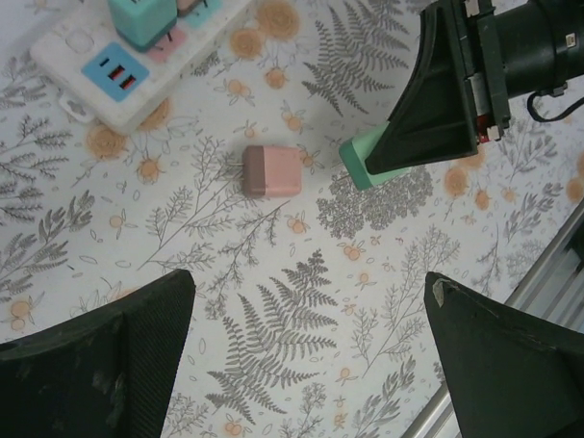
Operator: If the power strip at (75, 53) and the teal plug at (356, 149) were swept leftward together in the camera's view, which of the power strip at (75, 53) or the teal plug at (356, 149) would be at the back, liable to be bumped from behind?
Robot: the teal plug
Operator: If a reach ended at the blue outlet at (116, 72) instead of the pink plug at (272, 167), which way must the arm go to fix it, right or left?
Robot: right
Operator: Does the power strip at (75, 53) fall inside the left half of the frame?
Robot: yes
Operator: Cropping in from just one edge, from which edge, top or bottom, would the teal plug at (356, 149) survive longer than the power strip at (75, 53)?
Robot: top
